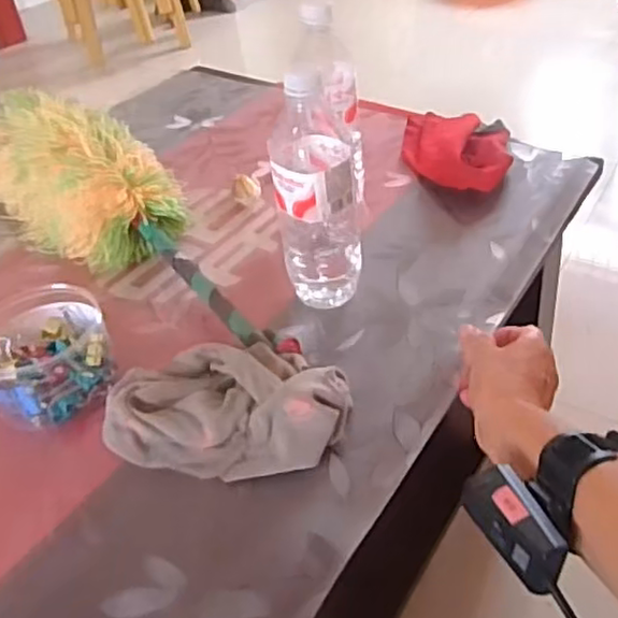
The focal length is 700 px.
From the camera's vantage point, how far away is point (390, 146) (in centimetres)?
90.6

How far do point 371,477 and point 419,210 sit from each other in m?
0.349

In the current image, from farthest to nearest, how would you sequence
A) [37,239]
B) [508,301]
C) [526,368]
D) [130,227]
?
1. [37,239]
2. [130,227]
3. [508,301]
4. [526,368]

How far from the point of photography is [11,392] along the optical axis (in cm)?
60.6

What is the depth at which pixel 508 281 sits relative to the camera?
0.672 meters

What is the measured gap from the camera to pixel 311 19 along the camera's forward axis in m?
0.664

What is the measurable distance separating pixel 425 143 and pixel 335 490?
0.482 meters

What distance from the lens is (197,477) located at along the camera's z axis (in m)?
0.554

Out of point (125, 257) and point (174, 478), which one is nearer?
point (174, 478)

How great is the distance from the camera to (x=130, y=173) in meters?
0.771

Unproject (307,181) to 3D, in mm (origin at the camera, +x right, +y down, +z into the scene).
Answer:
(0, -108, 580)

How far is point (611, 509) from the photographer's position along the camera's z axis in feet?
1.225

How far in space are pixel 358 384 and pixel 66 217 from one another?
377 millimetres

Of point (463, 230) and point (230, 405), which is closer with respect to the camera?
point (230, 405)

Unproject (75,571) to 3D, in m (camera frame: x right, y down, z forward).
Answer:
(-0.148, 0.166, 0.515)

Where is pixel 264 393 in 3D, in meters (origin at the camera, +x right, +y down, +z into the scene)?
(-0.030, 0.061, 0.555)

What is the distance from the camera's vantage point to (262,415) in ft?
1.812

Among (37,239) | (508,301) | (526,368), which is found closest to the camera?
(526,368)

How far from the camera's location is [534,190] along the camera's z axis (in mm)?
777

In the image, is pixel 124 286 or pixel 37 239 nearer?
pixel 124 286

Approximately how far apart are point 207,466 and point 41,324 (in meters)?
0.207

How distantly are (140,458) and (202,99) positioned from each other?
0.704 metres

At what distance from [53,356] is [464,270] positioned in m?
0.376
